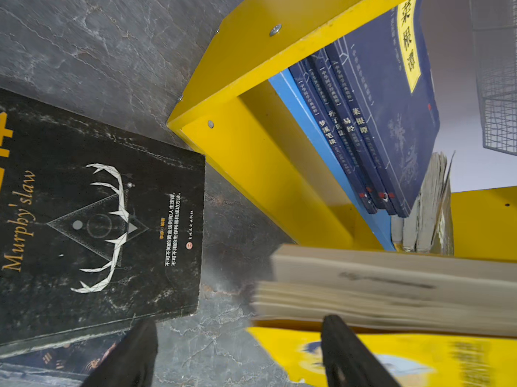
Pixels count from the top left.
> Of left or right, which half of the picture lacks the dark portrait book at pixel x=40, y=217? Return JSON.
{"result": "right"}
> If the gripper swept sideways toward the dark portrait book, which of its sides, left or right, would the gripper reach first, as seen from the camera? Return JSON.
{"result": "right"}
